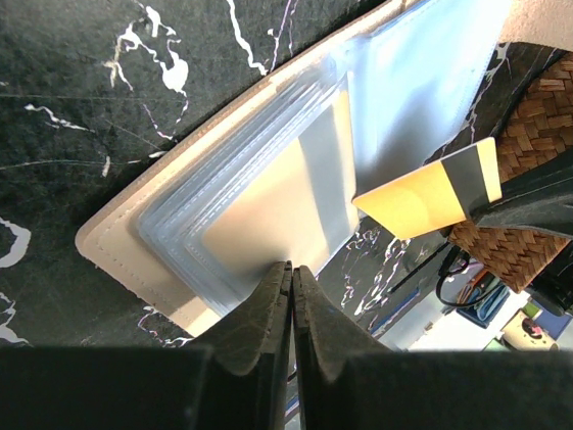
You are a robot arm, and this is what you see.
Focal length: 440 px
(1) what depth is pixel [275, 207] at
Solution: 13.0 cm
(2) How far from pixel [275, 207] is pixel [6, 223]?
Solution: 6.8 cm
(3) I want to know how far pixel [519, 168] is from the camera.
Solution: 29.9 cm
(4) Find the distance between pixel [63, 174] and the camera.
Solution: 8.6 cm
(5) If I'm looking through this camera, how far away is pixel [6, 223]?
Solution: 8.4 cm
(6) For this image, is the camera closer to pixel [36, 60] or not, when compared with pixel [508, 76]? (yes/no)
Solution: yes
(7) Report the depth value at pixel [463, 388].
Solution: 3.1 cm
